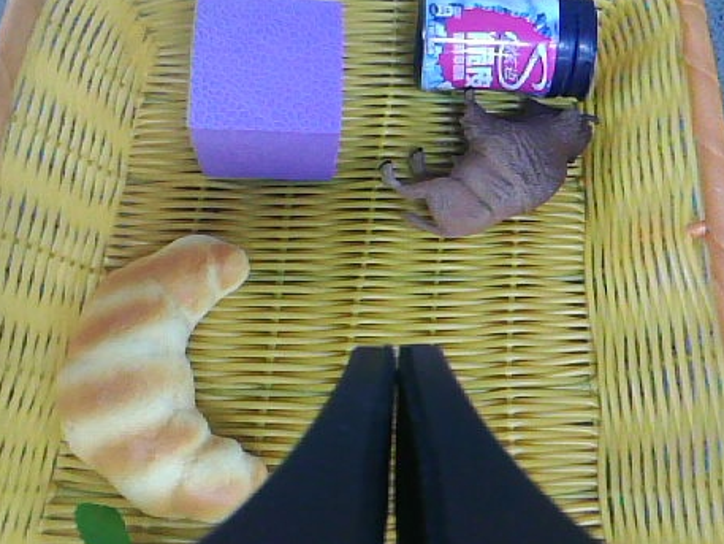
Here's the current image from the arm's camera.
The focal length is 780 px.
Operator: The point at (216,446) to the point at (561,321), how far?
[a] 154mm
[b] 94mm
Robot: [a]
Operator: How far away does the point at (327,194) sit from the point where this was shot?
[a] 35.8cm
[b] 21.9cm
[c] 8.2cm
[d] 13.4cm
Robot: [a]
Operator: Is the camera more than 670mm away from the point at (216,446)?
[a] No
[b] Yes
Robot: [a]
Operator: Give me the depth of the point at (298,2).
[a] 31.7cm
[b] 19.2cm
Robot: [a]
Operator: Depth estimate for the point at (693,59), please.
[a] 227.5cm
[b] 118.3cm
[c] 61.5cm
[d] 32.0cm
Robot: [d]
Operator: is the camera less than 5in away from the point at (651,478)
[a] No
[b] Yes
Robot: [a]
